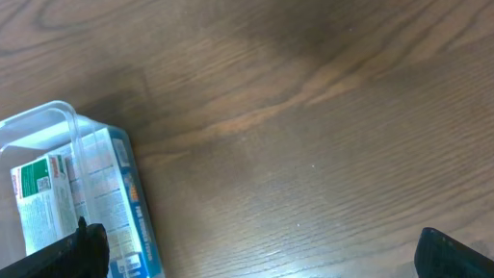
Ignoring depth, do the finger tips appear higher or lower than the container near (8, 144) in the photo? lower
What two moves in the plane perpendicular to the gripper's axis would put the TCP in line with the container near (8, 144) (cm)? 26.3 left, then 6.9 down
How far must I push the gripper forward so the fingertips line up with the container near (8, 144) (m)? 0.214
